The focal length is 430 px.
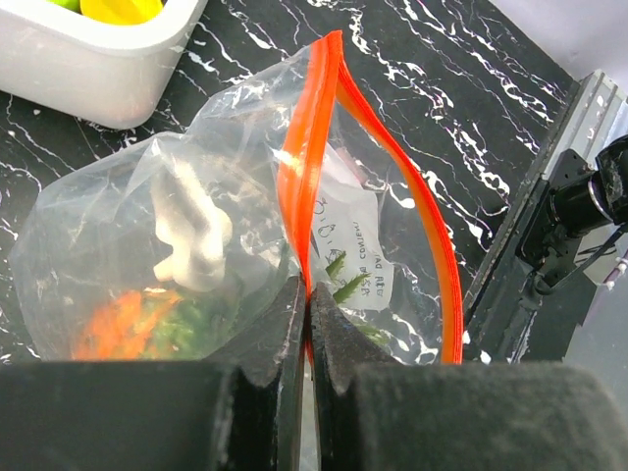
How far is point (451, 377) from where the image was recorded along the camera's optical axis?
34mm

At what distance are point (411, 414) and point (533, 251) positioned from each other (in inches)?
20.38

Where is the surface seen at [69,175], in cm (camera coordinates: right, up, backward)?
(-19.2, 4.7, -33.0)

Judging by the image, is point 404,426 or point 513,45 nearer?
point 404,426

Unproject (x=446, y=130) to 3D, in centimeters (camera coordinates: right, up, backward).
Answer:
(15.9, 12.6, -50.8)

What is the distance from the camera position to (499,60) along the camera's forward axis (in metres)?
0.59

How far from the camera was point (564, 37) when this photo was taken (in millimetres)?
640

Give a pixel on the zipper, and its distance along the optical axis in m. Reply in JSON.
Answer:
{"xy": [321, 128], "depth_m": 0.102}

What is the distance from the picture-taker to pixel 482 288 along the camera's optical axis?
17.85 inches

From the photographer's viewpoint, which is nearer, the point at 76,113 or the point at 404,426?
the point at 404,426

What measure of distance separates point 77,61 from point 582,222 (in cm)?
51.9

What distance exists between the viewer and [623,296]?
52.8cm

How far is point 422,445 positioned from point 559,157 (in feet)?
2.08

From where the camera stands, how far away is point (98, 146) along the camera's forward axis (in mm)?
358

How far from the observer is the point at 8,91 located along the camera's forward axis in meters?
0.33

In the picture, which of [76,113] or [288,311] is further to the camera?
[76,113]

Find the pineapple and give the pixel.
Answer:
[125, 330]

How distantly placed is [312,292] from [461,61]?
1.733 feet

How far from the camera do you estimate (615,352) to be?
495 mm
